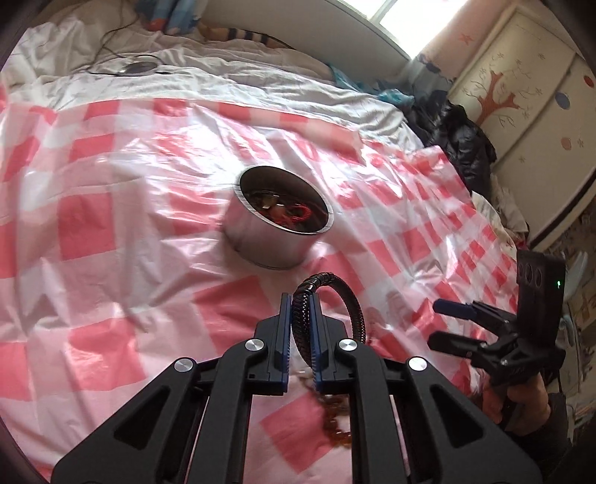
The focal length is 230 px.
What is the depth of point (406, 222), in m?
0.362
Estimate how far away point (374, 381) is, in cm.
6.0
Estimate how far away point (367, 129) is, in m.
0.680
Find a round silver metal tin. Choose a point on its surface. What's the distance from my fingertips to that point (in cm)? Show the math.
Where the fingertips would meet: at (295, 302), depth ≈ 13.1 cm
Round silver metal tin: at (275, 238), depth ≈ 18.4 cm
Forward = object depth − fingertip depth = 18.4 − 13.1 = 5.3 cm
Right of the fingertips ≈ -1.6 cm
Down from the fingertips ≈ -3.8 cm
Distance = √(forward² + right² + down²) = √(5.3² + (-1.6)² + (-3.8)²) = 6.7 cm
